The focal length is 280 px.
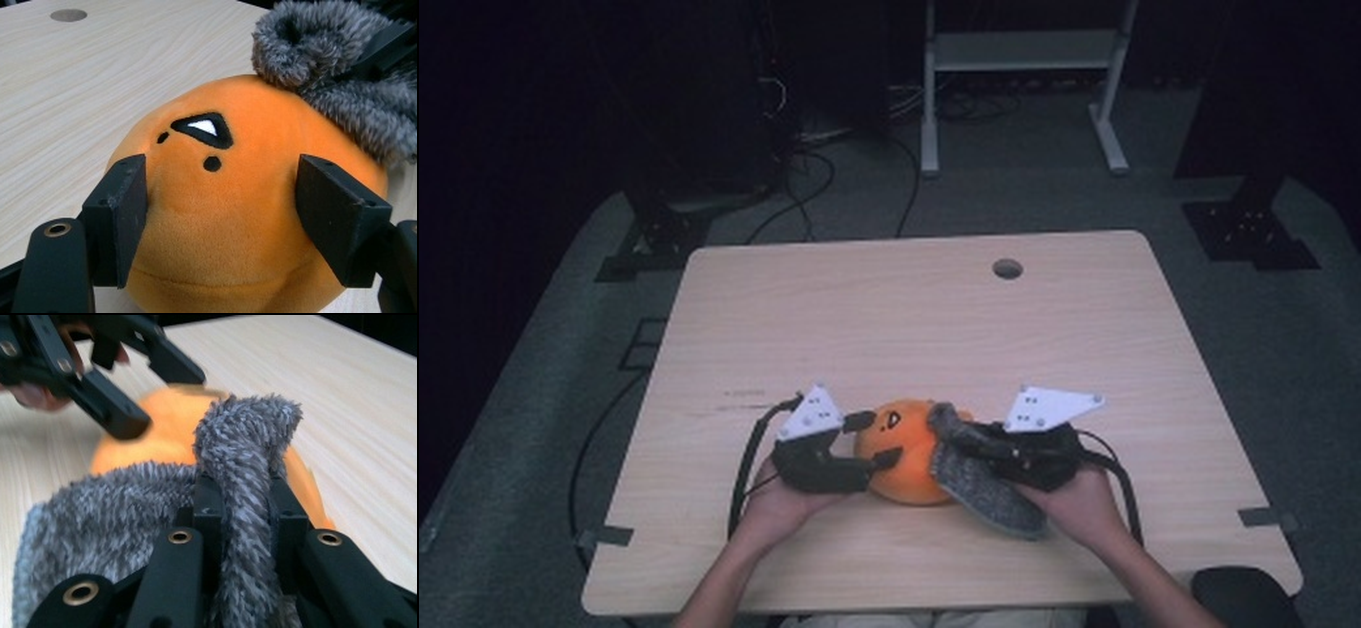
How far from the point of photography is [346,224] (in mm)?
71

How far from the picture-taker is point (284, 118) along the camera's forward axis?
10.6 cm

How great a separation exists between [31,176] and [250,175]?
0.577ft

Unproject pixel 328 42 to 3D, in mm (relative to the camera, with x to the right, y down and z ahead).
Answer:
(53, -50, 125)

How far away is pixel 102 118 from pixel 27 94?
0.269 ft

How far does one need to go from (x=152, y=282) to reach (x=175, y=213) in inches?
0.88

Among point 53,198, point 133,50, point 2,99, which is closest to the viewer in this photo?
point 53,198

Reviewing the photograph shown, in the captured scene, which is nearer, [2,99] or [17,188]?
[17,188]

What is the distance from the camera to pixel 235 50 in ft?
1.209

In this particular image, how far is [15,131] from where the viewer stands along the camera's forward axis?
227 mm

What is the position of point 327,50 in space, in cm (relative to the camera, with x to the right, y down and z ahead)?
(5.2, -4.6, 12.5)

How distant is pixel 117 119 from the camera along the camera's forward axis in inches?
9.86

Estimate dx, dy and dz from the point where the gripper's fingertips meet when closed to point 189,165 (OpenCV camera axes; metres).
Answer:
(-0.011, -0.005, -0.021)

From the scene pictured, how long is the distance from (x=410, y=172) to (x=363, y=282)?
0.713ft

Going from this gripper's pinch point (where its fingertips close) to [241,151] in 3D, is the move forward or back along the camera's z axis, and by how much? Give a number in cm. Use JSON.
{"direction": "back", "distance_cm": 2.0}

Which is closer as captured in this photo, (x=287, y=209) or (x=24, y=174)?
(x=287, y=209)

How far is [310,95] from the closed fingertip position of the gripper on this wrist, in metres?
0.055

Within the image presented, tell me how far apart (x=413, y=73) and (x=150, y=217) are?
13.5 cm

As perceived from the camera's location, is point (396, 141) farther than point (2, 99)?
No

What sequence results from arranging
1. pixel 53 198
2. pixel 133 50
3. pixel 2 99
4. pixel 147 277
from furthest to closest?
pixel 133 50, pixel 2 99, pixel 53 198, pixel 147 277

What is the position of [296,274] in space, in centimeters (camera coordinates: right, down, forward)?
(2.7, 3.6, 8.7)

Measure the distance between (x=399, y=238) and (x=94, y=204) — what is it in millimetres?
68

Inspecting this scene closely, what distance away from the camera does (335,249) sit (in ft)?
0.244

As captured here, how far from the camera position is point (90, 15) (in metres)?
0.401

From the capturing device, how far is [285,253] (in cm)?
8.8

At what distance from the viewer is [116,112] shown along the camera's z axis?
10.11 inches

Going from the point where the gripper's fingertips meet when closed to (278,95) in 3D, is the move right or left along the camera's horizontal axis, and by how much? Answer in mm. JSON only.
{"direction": "right", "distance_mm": 23}
